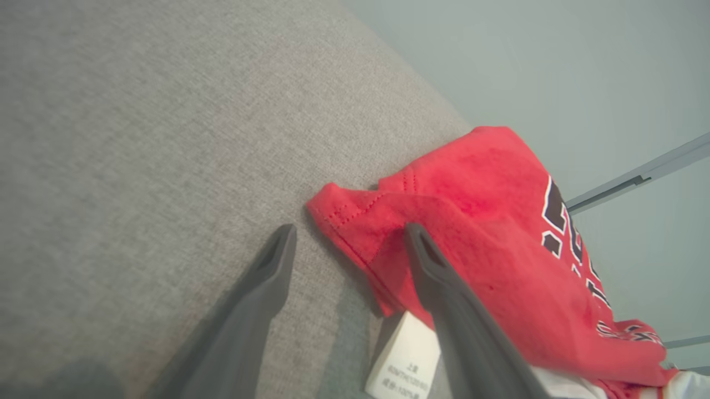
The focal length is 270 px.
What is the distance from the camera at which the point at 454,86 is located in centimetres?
58.3

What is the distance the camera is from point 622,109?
533 millimetres

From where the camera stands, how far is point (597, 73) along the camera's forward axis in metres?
0.502

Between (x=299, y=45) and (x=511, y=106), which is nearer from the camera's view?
(x=299, y=45)

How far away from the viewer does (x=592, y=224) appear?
29.53 inches

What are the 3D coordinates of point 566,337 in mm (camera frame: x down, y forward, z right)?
(60, 110, 88)

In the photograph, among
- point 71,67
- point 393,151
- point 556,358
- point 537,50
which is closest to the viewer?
point 71,67

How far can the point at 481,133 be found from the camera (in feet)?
0.651

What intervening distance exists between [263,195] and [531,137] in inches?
27.35

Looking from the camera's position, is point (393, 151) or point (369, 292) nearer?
point (369, 292)

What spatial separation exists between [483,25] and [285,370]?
1.986 feet

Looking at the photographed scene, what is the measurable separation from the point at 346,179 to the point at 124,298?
0.300 feet

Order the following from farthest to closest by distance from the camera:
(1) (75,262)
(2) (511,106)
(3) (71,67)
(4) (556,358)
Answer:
(2) (511,106)
(4) (556,358)
(3) (71,67)
(1) (75,262)

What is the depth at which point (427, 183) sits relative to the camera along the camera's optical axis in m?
0.137

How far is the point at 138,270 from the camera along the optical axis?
73 millimetres

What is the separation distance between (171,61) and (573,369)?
0.217 metres

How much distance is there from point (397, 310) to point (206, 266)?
70 millimetres

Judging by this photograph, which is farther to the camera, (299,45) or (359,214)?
(299,45)

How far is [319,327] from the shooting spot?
0.093 metres

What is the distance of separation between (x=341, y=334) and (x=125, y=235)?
7.4cm

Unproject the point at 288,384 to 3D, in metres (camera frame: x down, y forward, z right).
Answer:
(0.057, 0.080, -0.019)

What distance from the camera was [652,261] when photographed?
30.48 inches

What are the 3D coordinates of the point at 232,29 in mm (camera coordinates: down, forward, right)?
(-87, 142, -64)
